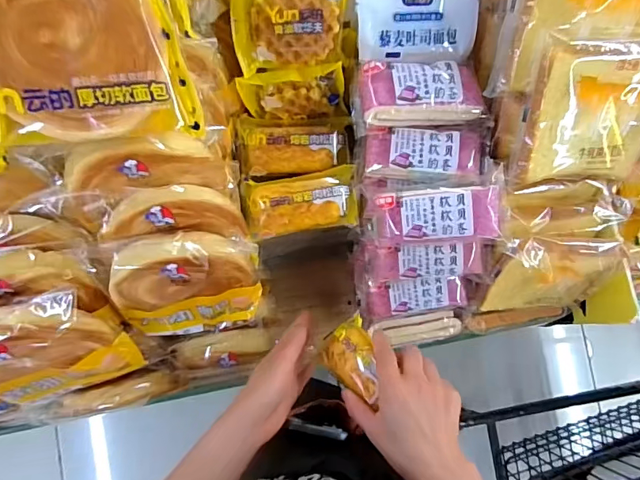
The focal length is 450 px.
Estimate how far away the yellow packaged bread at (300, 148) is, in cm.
49.1
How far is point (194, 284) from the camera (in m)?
0.436
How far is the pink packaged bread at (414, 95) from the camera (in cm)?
45.2
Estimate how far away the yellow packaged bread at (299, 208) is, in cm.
47.7
